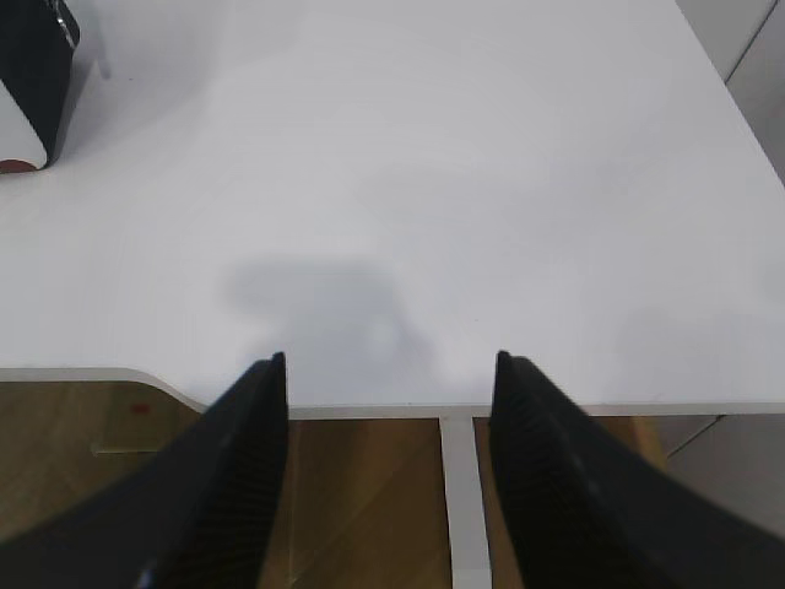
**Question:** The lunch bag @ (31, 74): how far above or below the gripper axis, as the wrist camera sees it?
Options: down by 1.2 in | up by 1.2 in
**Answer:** up by 1.2 in

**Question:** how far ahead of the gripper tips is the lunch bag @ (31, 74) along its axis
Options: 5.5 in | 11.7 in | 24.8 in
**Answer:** 11.7 in

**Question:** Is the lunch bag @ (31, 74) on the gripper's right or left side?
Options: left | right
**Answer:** left

